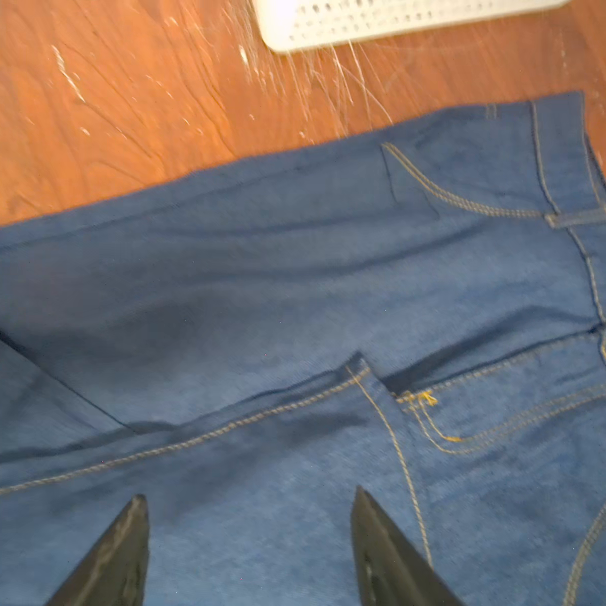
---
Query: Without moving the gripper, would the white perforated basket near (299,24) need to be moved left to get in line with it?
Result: yes
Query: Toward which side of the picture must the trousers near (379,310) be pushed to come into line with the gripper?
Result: left
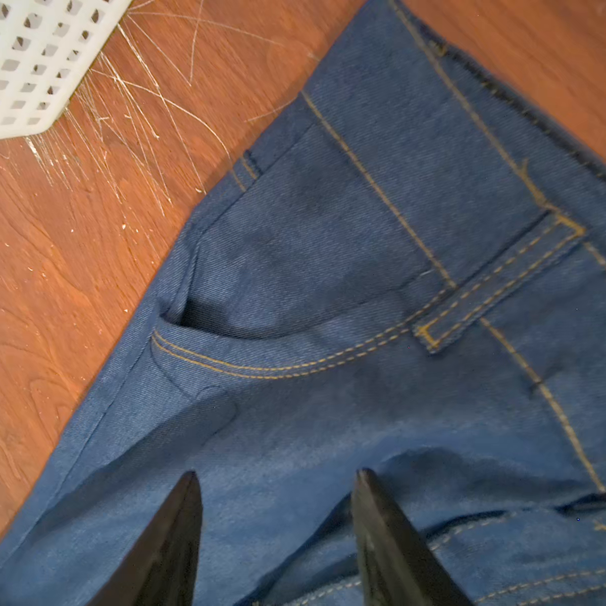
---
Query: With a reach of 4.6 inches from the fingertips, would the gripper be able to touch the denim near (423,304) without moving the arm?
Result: yes
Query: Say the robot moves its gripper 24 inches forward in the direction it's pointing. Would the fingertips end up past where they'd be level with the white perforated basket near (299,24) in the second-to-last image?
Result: yes
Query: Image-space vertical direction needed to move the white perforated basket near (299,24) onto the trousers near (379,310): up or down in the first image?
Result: down
